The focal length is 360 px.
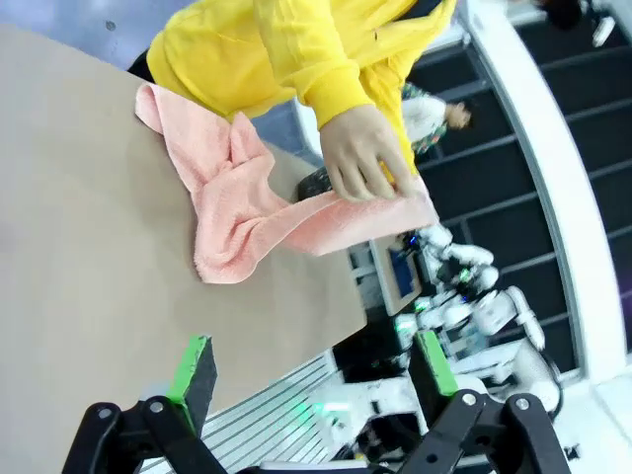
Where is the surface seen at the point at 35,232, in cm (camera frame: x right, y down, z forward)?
(-33.1, -1.2, 33.2)

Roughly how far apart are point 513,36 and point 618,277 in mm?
3004

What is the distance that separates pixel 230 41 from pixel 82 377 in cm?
66.6

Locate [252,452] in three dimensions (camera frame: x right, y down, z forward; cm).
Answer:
(-14.7, 48.8, 72.9)

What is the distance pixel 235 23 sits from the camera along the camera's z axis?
2.054 feet

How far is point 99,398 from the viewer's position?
0.349m

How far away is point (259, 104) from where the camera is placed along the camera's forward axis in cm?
80.8

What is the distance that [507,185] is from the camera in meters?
3.552

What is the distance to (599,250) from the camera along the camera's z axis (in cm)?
294.5

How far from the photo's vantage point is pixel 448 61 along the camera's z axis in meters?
3.805

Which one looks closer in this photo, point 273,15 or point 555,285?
point 273,15

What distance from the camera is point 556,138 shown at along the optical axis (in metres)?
3.155

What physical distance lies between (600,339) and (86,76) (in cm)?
442.0

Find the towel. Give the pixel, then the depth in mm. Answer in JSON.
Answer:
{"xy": [247, 201], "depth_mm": 743}

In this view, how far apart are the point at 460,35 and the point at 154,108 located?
4386 millimetres

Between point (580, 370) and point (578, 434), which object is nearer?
point (578, 434)

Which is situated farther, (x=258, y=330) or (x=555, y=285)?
(x=555, y=285)

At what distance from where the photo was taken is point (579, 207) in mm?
3057
